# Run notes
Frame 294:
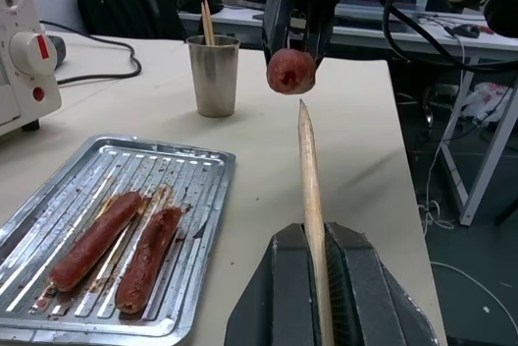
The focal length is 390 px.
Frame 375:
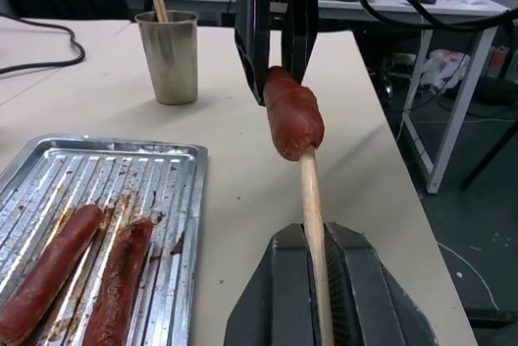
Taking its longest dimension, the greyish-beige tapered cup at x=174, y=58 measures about 82 mm.
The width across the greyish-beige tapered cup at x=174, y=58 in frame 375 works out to 51 mm.
